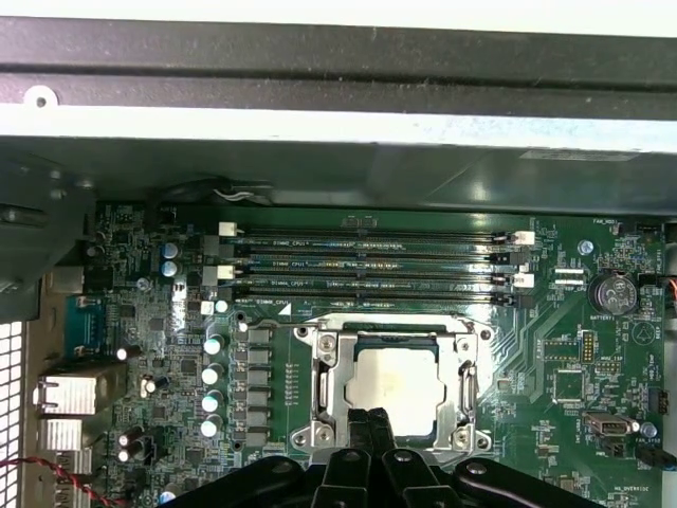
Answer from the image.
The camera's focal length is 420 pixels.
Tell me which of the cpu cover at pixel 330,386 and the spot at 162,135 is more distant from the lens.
the cpu cover at pixel 330,386
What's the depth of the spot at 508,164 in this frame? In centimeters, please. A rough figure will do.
13 cm
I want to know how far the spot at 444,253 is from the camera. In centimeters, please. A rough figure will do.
21 cm
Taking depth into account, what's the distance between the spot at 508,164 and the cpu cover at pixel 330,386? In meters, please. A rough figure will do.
0.13 m
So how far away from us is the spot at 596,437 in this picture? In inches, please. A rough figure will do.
9 in
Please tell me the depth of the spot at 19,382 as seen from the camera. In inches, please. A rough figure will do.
7 in
